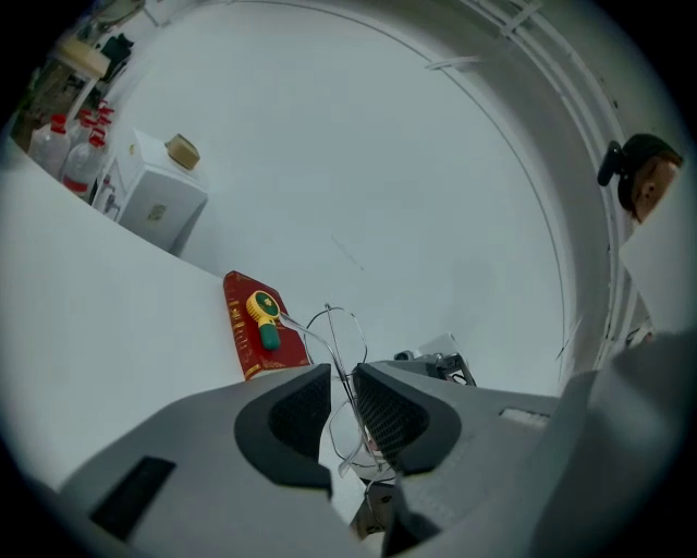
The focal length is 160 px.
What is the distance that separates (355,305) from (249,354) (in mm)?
387

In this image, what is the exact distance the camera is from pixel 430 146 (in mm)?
519

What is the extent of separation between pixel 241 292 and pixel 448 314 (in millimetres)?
743

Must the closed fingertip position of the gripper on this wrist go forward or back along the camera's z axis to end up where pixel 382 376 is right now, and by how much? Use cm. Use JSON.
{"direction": "back", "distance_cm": 2.7}

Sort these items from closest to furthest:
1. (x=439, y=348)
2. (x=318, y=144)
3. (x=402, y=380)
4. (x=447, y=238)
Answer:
1. (x=402, y=380)
2. (x=439, y=348)
3. (x=318, y=144)
4. (x=447, y=238)

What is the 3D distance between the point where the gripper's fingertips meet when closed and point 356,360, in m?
0.57

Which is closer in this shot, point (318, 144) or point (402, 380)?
point (402, 380)

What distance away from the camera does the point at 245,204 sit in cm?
49.9

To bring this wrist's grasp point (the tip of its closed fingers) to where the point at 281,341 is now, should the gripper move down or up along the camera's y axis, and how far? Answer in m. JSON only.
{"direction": "down", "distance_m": 0.088}

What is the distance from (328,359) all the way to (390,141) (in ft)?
2.87

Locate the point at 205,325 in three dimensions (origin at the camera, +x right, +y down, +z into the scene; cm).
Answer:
(-28.5, 8.6, 25.9)

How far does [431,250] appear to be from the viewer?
58.3cm

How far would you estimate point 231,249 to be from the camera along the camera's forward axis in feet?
1.71

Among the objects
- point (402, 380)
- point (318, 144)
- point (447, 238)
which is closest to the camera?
point (402, 380)

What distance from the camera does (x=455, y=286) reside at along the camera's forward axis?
2.023ft

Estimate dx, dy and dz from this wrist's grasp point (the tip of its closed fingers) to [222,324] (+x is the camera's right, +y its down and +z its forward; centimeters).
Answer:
(-28.4, 3.9, 19.1)

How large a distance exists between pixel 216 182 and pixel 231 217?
17.0 cm

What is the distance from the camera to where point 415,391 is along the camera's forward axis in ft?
0.21

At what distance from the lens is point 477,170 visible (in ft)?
1.81

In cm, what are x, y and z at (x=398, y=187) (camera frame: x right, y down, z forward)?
(17.4, -34.0, 53.7)

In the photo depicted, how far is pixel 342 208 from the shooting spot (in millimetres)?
532

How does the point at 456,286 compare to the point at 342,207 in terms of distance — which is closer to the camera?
the point at 342,207

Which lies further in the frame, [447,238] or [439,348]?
[447,238]

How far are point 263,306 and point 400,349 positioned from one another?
1.780 feet

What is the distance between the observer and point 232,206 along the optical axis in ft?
1.62

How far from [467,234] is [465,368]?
63.7cm

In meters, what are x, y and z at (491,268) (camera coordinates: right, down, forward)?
(0.658, -0.062, 0.626)
